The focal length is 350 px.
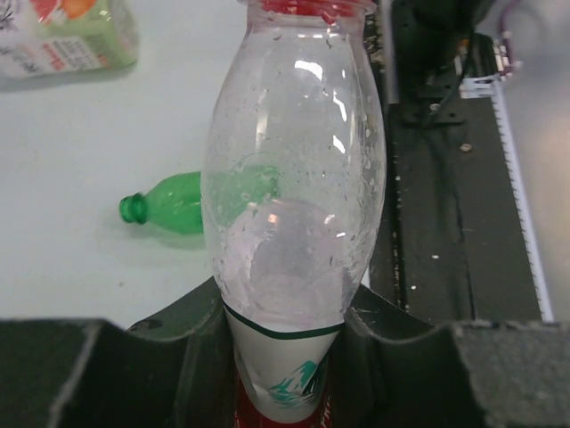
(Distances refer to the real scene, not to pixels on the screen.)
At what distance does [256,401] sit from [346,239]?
0.054 metres

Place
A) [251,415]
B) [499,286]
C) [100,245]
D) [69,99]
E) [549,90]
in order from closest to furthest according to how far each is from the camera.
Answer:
1. [251,415]
2. [499,286]
3. [100,245]
4. [549,90]
5. [69,99]

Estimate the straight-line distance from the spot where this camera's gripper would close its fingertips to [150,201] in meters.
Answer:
0.235

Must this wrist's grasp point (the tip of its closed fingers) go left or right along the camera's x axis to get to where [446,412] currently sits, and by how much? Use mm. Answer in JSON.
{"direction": "right", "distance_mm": 20}

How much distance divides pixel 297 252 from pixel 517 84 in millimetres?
454

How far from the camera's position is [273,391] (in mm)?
89

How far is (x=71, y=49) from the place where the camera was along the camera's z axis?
41.6 centimetres

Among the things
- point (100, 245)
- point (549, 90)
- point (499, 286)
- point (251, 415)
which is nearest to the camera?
point (251, 415)

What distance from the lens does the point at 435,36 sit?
0.361 metres

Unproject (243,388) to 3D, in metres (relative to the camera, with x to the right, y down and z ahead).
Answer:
(-0.013, 0.052, 0.105)

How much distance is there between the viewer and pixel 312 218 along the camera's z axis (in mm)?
75

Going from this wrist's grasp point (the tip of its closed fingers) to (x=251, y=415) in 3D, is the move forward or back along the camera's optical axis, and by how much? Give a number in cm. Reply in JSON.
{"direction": "back", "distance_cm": 4.7}

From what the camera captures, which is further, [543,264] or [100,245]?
[100,245]

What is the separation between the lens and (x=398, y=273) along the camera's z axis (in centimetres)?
33.6

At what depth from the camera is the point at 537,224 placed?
1.117 ft

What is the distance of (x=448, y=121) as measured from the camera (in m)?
0.383

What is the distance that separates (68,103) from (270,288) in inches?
19.30

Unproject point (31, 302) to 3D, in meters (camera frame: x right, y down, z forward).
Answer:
(-0.260, 0.087, 0.349)

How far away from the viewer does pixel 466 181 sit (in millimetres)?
361

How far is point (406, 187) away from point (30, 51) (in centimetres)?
46.8

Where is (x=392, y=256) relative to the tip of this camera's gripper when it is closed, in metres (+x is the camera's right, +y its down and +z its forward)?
(0.105, 0.021, 0.193)

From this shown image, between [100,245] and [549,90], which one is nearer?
[100,245]

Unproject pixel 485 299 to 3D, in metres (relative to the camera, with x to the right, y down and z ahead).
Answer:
(0.180, 0.075, 0.315)

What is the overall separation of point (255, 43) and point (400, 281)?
0.980 ft

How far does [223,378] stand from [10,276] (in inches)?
15.26

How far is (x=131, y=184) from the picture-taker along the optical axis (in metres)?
0.393

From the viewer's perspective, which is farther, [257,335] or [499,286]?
[499,286]
